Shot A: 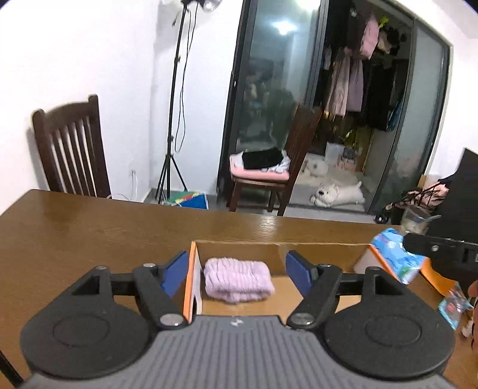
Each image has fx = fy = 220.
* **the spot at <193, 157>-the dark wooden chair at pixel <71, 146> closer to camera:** the dark wooden chair at pixel <71, 146>
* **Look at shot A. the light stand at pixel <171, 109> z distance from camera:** 4.5 ft
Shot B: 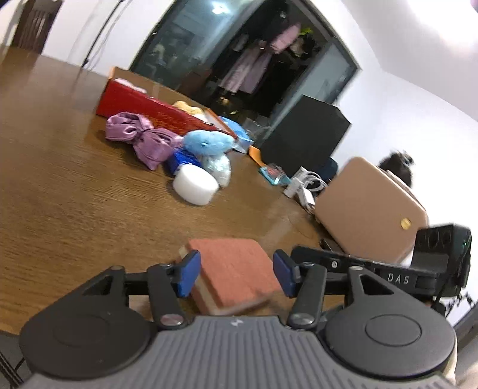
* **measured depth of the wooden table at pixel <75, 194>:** 0.6 ft
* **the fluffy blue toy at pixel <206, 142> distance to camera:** 1.1 ft
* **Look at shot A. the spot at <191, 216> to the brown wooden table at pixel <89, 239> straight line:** 0.8 ft
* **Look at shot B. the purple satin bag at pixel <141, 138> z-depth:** 0.9 ft
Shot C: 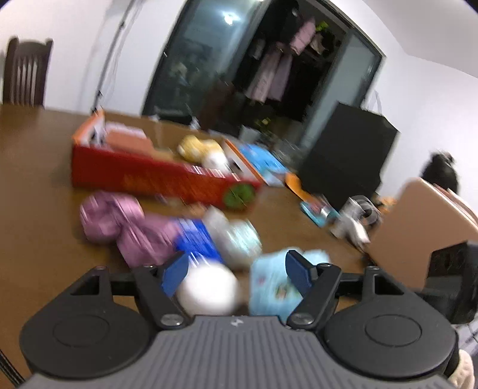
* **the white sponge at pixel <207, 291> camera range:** 0.6 ft
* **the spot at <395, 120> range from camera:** 7.1 ft
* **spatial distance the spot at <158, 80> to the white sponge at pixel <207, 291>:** 6.2 ft
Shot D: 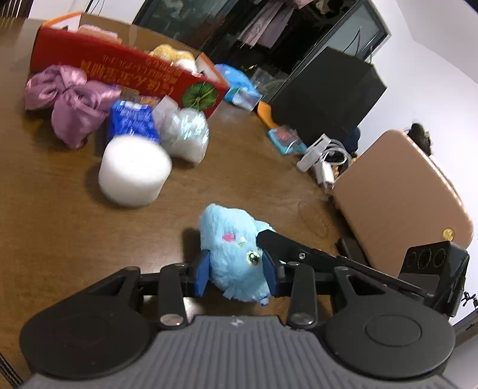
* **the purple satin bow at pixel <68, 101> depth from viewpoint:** 0.4 ft
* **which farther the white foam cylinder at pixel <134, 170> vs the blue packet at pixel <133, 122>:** the blue packet
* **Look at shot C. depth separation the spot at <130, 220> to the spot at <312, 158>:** 1.7 ft
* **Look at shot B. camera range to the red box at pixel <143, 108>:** 1.2 ft
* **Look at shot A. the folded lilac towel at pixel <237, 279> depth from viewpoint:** 1.0 ft
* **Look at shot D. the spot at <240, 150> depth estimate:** 1.2 ft
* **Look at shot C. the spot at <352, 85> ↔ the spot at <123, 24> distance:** 8.0 ft
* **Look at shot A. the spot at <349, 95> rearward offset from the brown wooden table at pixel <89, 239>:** 6.8 ft
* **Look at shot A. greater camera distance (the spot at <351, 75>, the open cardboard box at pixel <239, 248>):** the spot at <351, 75>
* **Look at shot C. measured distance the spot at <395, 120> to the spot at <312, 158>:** 7.8 ft
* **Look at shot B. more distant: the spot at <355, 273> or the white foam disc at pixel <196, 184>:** the white foam disc at pixel <196, 184>
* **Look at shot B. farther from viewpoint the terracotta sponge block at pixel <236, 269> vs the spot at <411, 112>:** the spot at <411, 112>
